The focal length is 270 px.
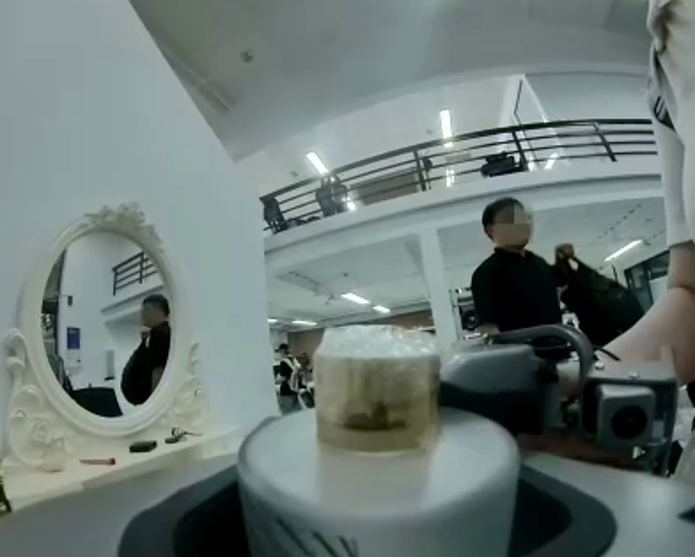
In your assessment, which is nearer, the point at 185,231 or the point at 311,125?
the point at 185,231

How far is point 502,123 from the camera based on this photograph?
4.270 m

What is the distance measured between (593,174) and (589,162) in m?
0.240

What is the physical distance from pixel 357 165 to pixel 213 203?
2.972 m

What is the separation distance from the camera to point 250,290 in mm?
1327

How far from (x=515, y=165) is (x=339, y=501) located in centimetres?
413.8

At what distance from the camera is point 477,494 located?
0.166 ft

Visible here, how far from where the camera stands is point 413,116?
4.362 metres

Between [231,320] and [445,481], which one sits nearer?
[445,481]

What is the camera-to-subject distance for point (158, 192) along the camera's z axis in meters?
0.883

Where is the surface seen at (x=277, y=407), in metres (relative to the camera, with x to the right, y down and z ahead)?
(-0.374, 0.659, 1.274)

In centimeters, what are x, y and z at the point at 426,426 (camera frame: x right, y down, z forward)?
(2.4, 4.5, 7.2)

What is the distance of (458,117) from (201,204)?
4.875 metres

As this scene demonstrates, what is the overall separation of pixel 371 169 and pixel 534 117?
106.03 inches

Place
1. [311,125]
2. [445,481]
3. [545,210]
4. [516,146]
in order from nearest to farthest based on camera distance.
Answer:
[445,481] < [545,210] < [516,146] < [311,125]

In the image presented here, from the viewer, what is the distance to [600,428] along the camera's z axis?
8.4 cm

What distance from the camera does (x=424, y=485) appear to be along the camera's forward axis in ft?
0.182

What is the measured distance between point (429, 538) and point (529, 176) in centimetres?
356.8

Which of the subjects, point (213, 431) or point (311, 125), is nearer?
point (213, 431)

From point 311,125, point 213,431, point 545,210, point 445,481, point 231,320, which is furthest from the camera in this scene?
point 311,125

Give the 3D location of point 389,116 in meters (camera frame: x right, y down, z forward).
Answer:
(0.686, -2.883, 4.406)

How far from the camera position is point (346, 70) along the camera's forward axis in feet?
12.070

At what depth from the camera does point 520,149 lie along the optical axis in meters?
3.077
